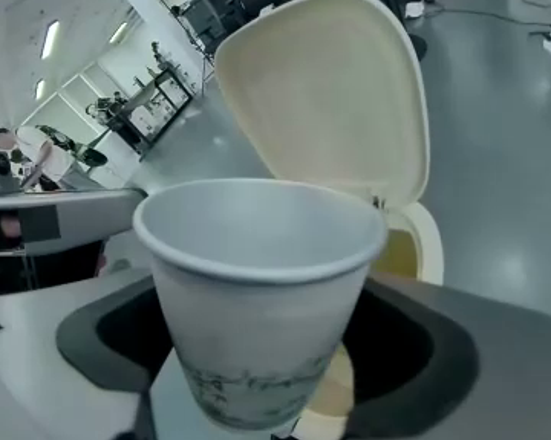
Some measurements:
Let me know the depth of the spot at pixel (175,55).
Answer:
approximately 244.6cm
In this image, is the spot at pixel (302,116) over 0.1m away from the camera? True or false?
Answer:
true
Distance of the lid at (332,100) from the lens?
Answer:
approximately 18.1cm
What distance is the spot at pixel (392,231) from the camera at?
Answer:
approximately 26.6cm
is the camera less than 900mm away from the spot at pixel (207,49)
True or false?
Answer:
false
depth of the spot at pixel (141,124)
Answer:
approximately 239.4cm
